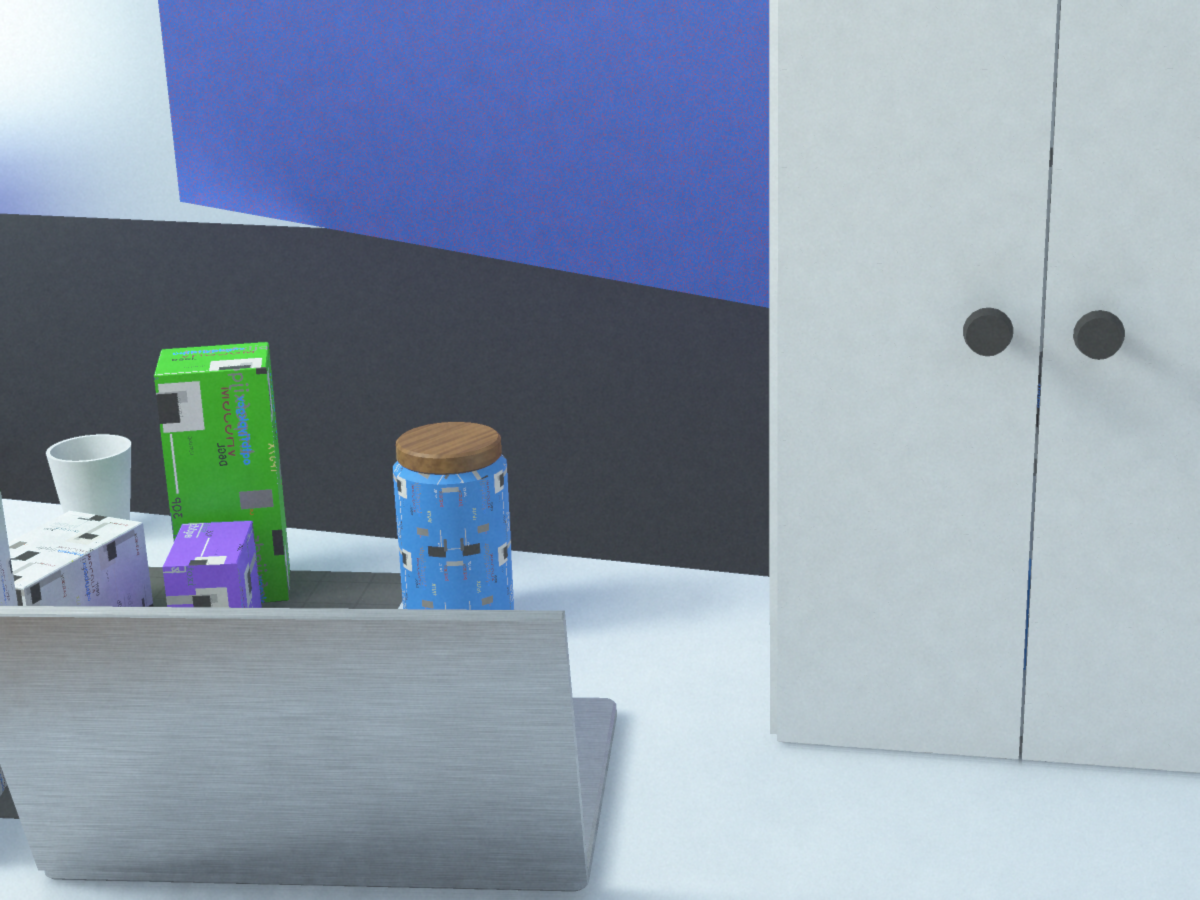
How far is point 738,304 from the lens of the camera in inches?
201.40

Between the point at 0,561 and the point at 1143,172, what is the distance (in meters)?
0.721

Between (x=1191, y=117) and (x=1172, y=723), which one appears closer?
(x=1191, y=117)

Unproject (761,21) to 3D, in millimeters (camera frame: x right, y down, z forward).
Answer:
(428, -1136, 4827)

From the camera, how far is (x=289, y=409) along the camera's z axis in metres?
4.340

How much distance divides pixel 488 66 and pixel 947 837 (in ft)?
15.475

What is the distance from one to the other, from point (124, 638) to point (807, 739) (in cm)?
44.6

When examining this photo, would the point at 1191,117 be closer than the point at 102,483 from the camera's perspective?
Yes

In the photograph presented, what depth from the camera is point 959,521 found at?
108.0cm

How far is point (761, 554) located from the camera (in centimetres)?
341.5

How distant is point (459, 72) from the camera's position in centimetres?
561.1

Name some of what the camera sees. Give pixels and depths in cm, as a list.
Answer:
- jar (453, 518): 127.1 cm
- box (225, 448): 134.3 cm

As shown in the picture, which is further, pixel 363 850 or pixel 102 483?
pixel 102 483

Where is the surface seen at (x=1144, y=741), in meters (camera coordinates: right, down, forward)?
(0.329, 0.176, 1.102)

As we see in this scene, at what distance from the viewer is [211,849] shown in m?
1.007

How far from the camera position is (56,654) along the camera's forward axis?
92.6cm

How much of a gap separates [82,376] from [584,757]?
12.416 feet

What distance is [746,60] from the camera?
4893 mm
